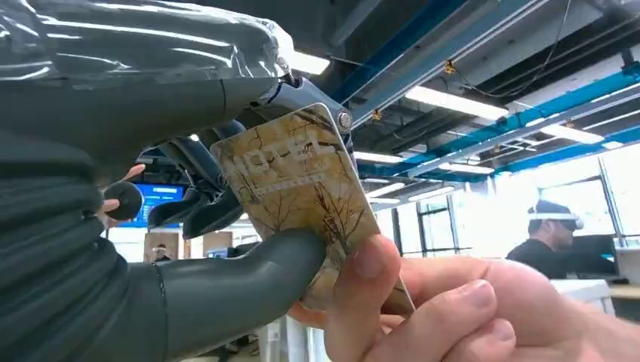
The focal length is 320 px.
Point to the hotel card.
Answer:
(302, 189)

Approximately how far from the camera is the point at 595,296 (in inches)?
12.46
